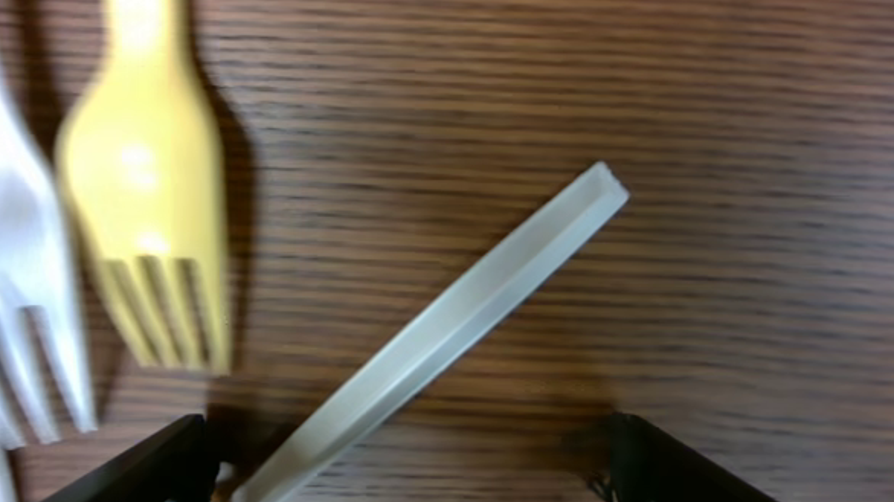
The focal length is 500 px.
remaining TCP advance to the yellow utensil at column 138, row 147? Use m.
0.009
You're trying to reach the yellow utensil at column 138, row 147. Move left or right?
left
